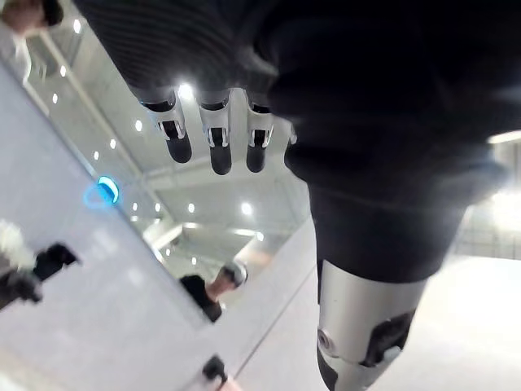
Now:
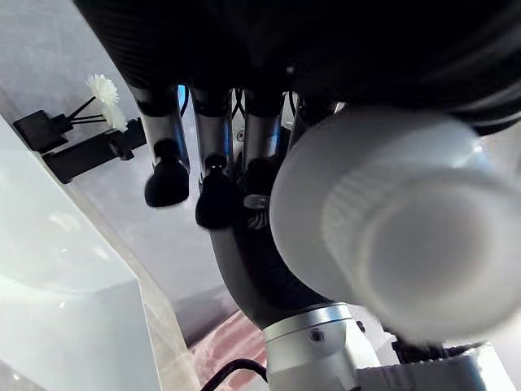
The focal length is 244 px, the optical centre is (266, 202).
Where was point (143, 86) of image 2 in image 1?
on the gripper
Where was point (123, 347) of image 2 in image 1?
out of view
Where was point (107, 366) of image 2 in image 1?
out of view
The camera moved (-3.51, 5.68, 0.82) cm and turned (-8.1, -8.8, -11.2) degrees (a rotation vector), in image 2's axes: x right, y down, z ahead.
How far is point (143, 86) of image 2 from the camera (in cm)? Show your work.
Match in image 1: it moves with the camera, so can't triangulate
Depth by eye ≈ 7.9 cm
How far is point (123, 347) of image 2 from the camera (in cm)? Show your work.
Match in image 1: out of view, so can't triangulate
Depth by eye ≈ 28.7 cm
